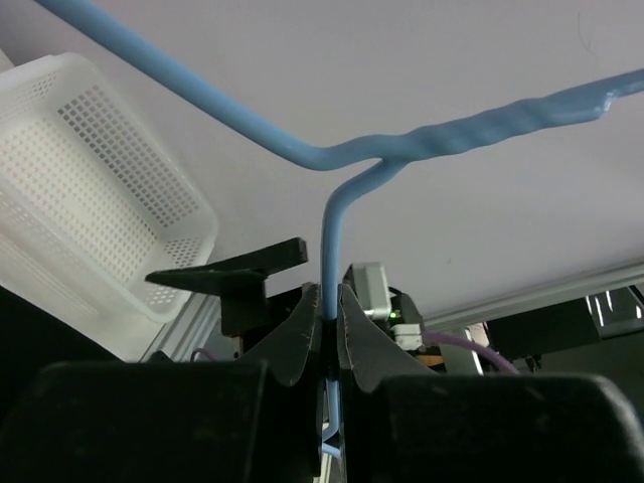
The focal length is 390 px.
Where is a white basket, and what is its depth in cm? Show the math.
Location: (102, 211)
Opposite edges: (108, 85), (108, 319)
Apparent span = 319 - 85 = 234 px
Physical span ~ 36.0 cm
Distance = focal length * physical span / apparent span = 390 * 36.0 / 234 = 60.0 cm
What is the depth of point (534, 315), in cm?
81.6
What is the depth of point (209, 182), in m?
0.704
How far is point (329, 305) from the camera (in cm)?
11.7
